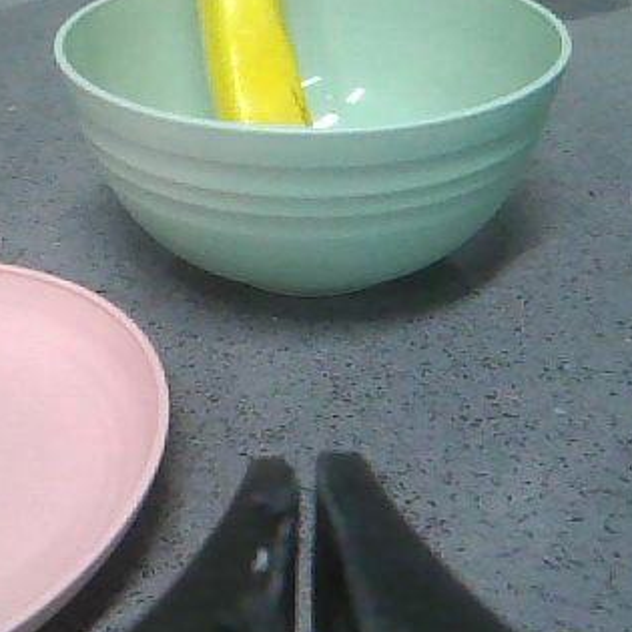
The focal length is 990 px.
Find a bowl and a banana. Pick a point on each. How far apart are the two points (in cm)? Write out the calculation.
Bowl: at (432, 71), depth: about 46.0 cm
Banana: at (249, 51), depth: about 41.9 cm
Offset in the image plane: about 8.3 cm
Depth offset = 46.0 - 41.9 = 4.1 cm
Straight-line distance = sqrt(offset in the image plane^2 + depth offset^2) = sqrt(8.3^2 + 4.1^2) = 9.3 cm
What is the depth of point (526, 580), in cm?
27.9
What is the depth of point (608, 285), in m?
0.41
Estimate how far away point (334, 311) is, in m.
0.39
